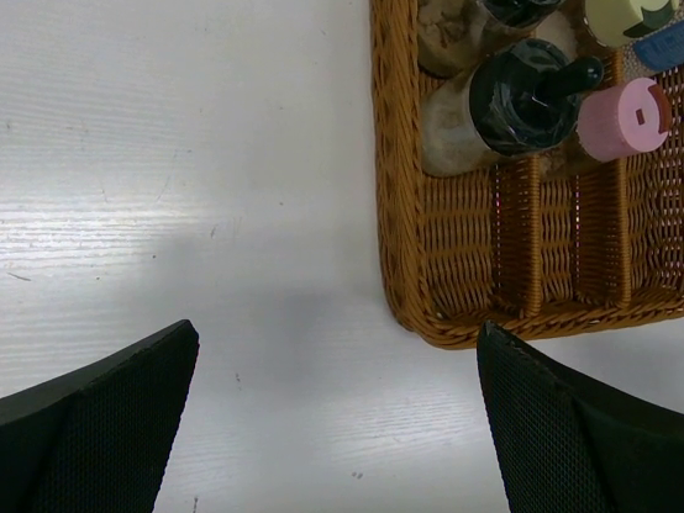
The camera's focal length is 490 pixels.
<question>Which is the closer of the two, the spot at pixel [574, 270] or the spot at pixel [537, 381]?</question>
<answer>The spot at pixel [537, 381].</answer>
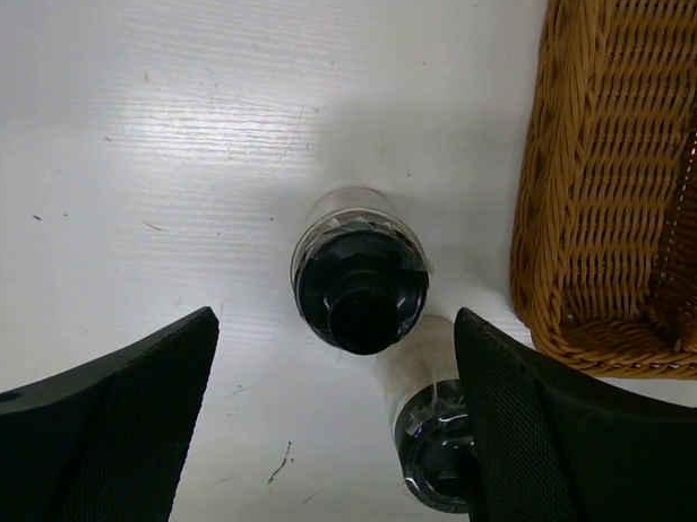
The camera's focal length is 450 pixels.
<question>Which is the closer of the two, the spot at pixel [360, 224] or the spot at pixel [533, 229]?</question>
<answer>The spot at pixel [360, 224].</answer>
